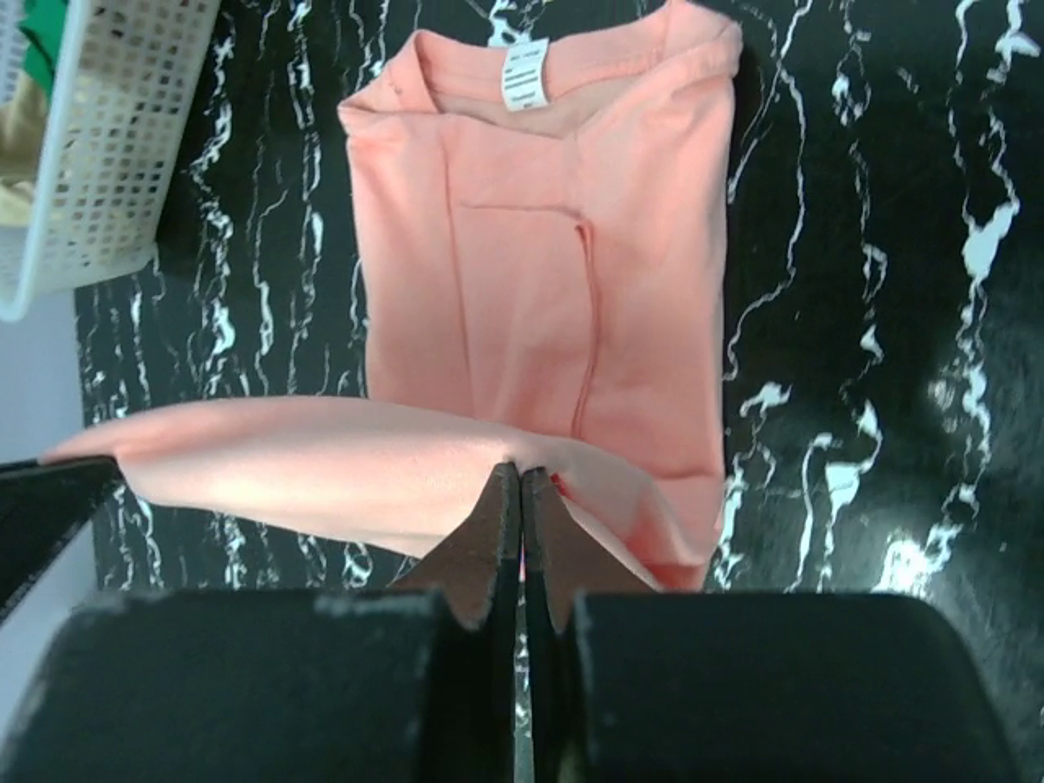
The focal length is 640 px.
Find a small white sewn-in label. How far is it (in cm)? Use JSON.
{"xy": [524, 66], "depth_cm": 32.4}
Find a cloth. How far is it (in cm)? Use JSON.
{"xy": [542, 245], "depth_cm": 32.5}
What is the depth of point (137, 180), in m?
0.465
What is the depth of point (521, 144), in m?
0.326
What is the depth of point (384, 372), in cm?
39.5
